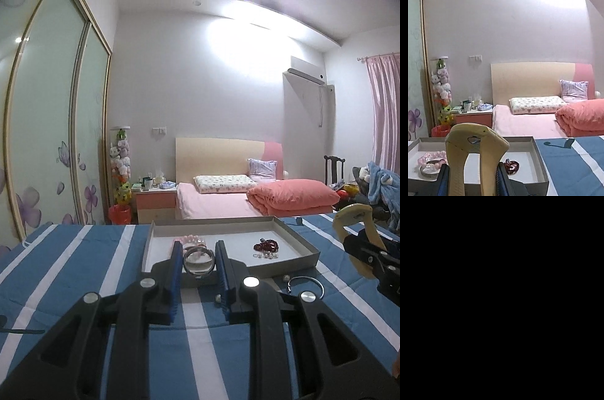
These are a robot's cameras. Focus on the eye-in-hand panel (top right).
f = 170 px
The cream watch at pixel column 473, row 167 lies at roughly 0.36 m from the camera.
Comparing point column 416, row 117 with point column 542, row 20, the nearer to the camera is point column 416, row 117.
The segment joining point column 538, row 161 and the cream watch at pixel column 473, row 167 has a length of 0.15 m.
